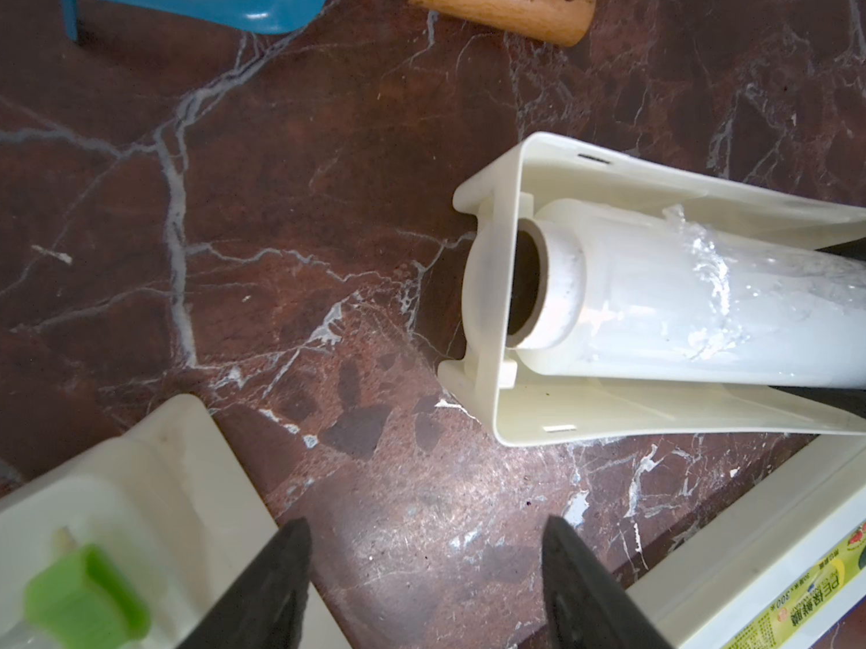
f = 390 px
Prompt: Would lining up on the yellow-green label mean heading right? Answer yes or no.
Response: yes

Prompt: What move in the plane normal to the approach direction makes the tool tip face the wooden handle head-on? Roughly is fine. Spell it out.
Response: five centimetres right, twelve centimetres up

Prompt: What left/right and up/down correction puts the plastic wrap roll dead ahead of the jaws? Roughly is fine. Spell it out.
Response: seven centimetres right, four centimetres up

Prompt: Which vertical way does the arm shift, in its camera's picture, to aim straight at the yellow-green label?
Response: down

